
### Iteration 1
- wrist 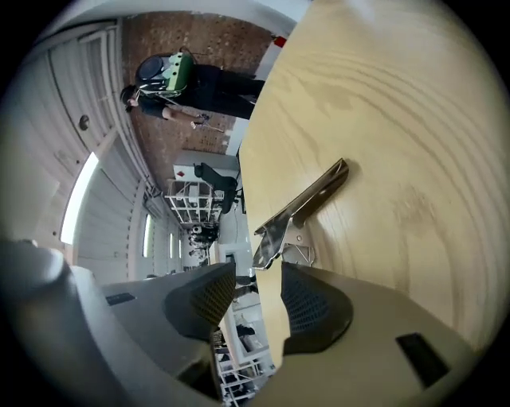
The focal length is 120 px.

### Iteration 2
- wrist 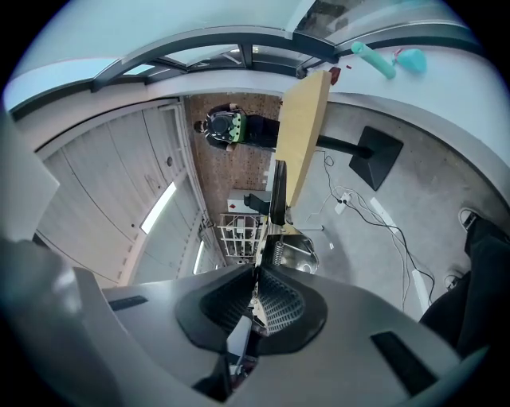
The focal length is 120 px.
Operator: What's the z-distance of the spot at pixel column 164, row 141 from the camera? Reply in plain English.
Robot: Looks like 2.13 m.
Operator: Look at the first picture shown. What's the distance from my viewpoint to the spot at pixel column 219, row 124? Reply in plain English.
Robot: Its depth is about 2.25 m.
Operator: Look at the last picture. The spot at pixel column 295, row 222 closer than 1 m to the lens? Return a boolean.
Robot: false
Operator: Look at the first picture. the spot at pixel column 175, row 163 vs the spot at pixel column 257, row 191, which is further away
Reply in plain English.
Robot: Looks like the spot at pixel column 175, row 163.
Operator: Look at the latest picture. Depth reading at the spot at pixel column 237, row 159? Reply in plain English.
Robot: Estimated at 3.21 m.
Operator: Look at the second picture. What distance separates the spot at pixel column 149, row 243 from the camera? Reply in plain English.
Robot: Roughly 2.08 m from the viewpoint.
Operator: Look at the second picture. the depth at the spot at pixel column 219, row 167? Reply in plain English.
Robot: Looks like 3.32 m.
